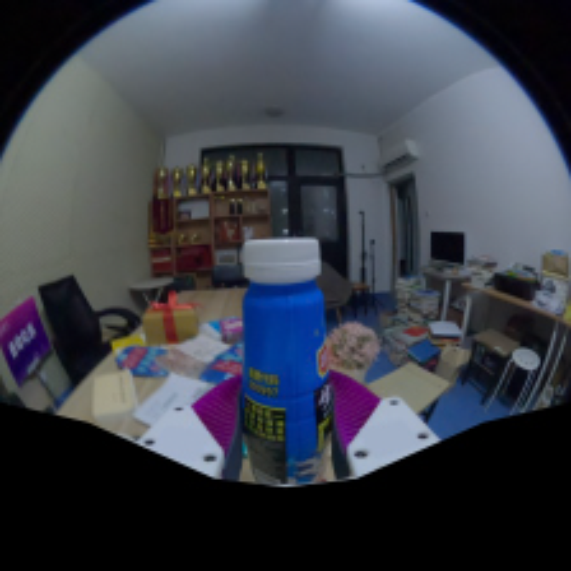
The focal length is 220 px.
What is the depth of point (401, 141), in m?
2.643
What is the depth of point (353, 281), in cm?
363.8
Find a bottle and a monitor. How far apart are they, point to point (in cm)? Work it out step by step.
Bottle: at (286, 396), depth ≈ 9.2 cm
Monitor: at (444, 245), depth ≈ 210.7 cm
Difference in the image plane ≈ 192.8 cm
Depth difference = 210.7 − 9.2 = 201.5 cm
Total distance = √(difference in the image plane² + depth difference²) = √(192.8² + 201.5²) = 278.9 cm
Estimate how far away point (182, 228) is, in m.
2.958
